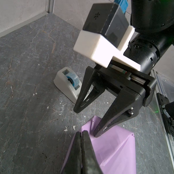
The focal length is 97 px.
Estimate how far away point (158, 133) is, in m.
0.381
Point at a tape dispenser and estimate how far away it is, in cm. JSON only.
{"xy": [66, 81], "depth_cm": 28.6}
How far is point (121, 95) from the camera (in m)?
0.124
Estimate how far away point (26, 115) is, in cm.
24.2
